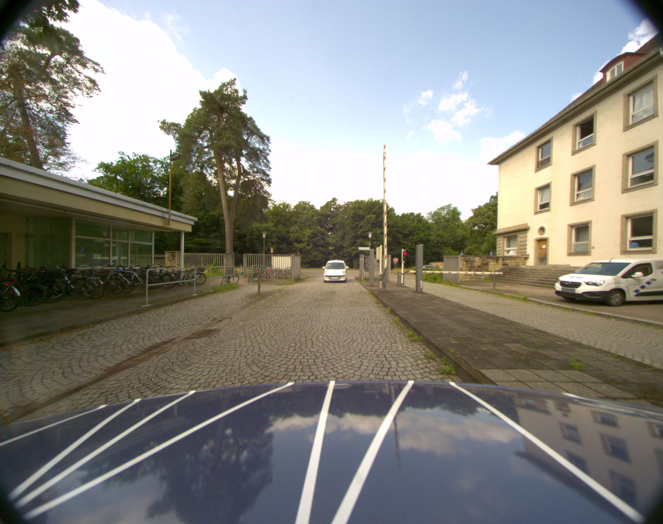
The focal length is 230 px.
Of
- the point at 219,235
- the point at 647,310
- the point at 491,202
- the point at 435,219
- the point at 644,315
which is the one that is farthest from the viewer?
the point at 435,219

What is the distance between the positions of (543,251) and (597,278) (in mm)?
11602

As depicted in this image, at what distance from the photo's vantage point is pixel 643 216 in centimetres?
1227

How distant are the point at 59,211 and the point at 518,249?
28925mm

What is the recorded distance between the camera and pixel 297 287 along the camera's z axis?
51.0ft

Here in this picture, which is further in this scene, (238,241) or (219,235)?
(238,241)

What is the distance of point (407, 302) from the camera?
28.3 ft

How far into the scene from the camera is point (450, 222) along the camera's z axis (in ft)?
249

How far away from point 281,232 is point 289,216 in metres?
5.69

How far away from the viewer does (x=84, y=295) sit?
793cm

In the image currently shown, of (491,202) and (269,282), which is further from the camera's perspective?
(491,202)

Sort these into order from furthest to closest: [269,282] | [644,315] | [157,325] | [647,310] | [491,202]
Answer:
[491,202] → [269,282] → [647,310] → [644,315] → [157,325]

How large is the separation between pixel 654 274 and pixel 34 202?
20.4m

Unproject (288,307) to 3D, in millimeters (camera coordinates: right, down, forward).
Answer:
(-1652, 1598, 8695)

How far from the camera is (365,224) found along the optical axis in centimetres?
5771

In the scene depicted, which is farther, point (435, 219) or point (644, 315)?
point (435, 219)

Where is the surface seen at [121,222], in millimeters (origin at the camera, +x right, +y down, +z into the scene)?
(-8323, -1643, 9172)

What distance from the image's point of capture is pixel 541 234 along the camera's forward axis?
61.0 ft

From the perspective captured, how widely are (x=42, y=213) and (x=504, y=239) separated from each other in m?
30.1

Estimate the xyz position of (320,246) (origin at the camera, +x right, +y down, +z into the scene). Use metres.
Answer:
(-3.32, -4.75, 62.09)

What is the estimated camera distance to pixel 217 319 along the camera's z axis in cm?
719

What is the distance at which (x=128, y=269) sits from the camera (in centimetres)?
1144

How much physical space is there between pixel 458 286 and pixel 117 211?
65.6ft
